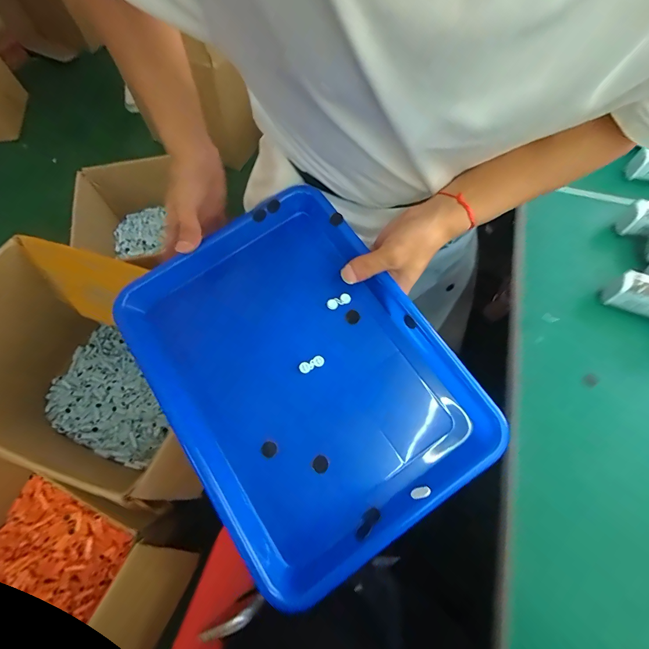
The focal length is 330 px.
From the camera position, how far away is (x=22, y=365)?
2.940ft

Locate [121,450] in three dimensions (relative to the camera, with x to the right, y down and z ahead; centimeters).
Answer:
(-54.5, 34.0, 87.6)

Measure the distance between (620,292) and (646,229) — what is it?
0.426 feet

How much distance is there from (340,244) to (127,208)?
1.205m

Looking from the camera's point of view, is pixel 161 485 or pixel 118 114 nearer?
pixel 161 485

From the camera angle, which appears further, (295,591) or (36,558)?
(36,558)

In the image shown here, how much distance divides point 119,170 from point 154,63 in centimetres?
107.4

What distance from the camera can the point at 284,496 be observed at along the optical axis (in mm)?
298

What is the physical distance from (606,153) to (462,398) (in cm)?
25.5

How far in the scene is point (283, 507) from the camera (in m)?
0.294

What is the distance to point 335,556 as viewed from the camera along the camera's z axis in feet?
0.887

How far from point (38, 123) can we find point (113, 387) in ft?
5.219

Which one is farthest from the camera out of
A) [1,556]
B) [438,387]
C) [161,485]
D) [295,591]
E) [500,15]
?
[1,556]

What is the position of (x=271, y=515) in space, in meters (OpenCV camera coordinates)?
(-0.047, 0.170, 0.290)

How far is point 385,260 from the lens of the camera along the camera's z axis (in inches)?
12.19

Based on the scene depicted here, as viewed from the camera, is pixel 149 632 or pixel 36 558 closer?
pixel 149 632

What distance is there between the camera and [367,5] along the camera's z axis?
0.144 m

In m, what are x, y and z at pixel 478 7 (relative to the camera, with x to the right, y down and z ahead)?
(0.069, -0.142, 0.146)

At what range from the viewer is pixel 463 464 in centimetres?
28.4

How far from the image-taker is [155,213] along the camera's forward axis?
1.260 metres

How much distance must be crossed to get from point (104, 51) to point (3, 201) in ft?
3.254

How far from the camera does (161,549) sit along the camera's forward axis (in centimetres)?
68.6

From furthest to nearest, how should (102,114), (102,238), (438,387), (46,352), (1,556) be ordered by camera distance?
(102,114) > (102,238) > (46,352) > (1,556) > (438,387)
